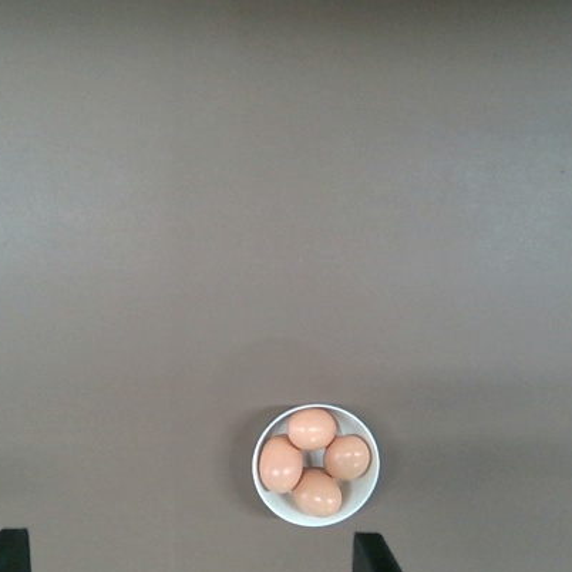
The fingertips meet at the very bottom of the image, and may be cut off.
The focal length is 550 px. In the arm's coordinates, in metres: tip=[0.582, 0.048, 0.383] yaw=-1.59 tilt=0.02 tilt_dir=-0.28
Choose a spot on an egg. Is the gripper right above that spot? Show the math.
Egg: at (312, 426)
Going straight down, the gripper lands at: (216, 365)
Offset right in the image ≈ 0.088 m
Offset up in the image ≈ -0.051 m
Image right, in the arm's axes = (cos(yaw), sin(yaw)) = (cos(-1.59), sin(-1.59)) = (-0.019, -1.000)
Image up, in the arm's axes = (-sin(yaw), cos(yaw)) = (1.000, -0.019)
Move = offset right × image right + offset up × image up = 0.088 × (-0.019, -1.000) + (-0.051) × (1.000, -0.019) = (-0.053, -0.087) m
Target = tip + move = (0.582, 0.048) + (-0.053, -0.087) = (0.529, -0.039) m
Length of the move = √((-0.053)² + (-0.087)²) = 0.102 m
Lined up (within 0.02 m)? 0.102 ≥ 0.02, so no
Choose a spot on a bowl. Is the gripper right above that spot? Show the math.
Bowl: at (357, 491)
Going straight down, the gripper lands at: (216, 365)
Offset right in the image ≈ 0.134 m
Offset up in the image ≈ -0.119 m
Image right, in the arm's axes = (cos(yaw), sin(yaw)) = (cos(-1.59), sin(-1.59)) = (-0.019, -1.000)
Image up, in the arm's axes = (-sin(yaw), cos(yaw)) = (1.000, -0.019)
Move = offset right × image right + offset up × image up = 0.134 × (-0.019, -1.000) + (-0.119) × (1.000, -0.019) = (-0.122, -0.132) m
Target = tip + move = (0.582, 0.048) + (-0.122, -0.132) = (0.460, -0.084) m
Length of the move = √((-0.122)² + (-0.132)²) = 0.180 m
Lined up (within 0.02 m)? 0.180 ≥ 0.02, so no
